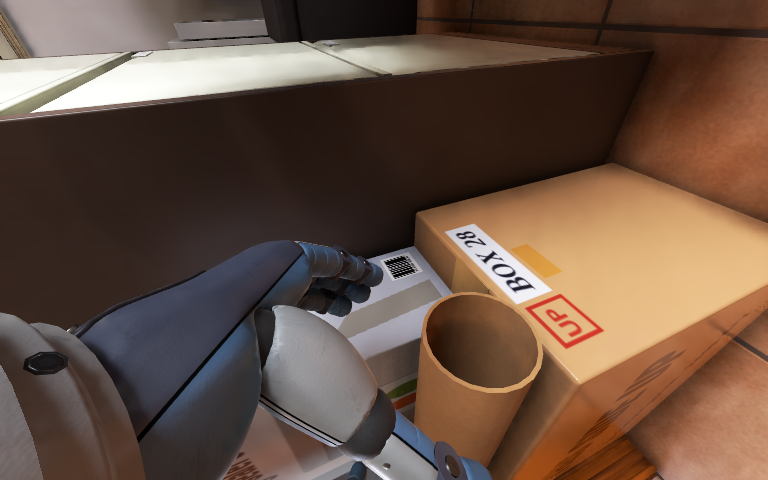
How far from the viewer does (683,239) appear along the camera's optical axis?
31.8 cm

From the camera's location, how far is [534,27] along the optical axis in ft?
1.770

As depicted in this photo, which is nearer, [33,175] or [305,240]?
[33,175]

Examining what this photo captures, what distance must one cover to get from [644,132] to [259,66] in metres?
0.518

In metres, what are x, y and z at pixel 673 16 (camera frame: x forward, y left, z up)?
(0.368, -0.349, 0.270)

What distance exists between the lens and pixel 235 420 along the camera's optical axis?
6.0 centimetres

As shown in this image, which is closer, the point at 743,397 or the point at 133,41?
the point at 743,397

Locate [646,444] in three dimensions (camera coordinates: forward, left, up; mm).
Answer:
(543, -467, -364)

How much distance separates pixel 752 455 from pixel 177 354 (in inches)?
27.02

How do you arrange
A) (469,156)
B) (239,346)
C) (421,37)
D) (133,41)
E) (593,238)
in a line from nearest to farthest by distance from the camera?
(239,346)
(593,238)
(469,156)
(421,37)
(133,41)

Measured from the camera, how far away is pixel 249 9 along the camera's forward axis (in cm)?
138.0

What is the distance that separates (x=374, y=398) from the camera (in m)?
0.083

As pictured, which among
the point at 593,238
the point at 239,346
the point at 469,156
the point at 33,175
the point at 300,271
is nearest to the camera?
the point at 239,346

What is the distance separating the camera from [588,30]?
1.508 feet

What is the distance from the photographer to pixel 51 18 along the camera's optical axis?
3.847ft

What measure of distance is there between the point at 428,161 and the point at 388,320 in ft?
0.600

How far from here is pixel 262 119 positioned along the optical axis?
260mm

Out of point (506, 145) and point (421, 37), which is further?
point (421, 37)

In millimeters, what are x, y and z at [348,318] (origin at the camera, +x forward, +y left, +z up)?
(309, 36, -80)

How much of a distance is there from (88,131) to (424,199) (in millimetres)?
310

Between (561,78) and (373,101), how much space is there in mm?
237

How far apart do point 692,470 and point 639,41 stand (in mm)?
649

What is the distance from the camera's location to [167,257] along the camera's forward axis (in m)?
0.295
